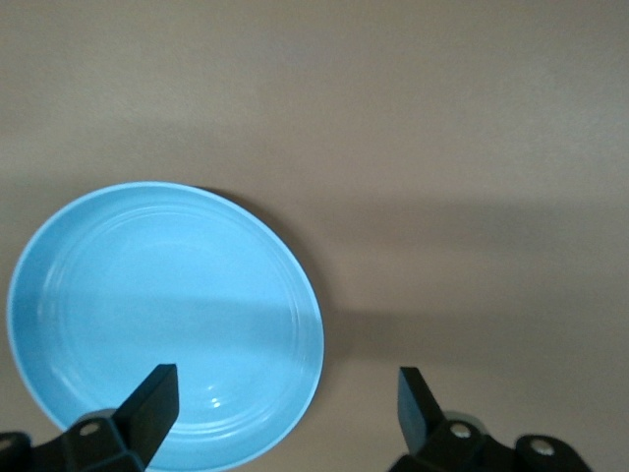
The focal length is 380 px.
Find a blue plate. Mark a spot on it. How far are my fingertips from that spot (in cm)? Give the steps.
Where the fingertips would meet: pixel (291, 376), depth: about 16.4 cm
Blue plate: pixel (147, 274), depth: about 25.0 cm
Ahead = object depth - fingertip depth = 25.0 - 16.4 = 8.6 cm
Right of the fingertips: about -10.1 cm
Down from the fingertips: about -3.5 cm
Total distance = sqrt(ahead^2 + right^2 + down^2) = sqrt(8.6^2 + (-10.1)^2 + (-3.5)^2) = 13.7 cm
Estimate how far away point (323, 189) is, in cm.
24.1
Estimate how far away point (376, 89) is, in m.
0.23
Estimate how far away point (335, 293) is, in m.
0.26
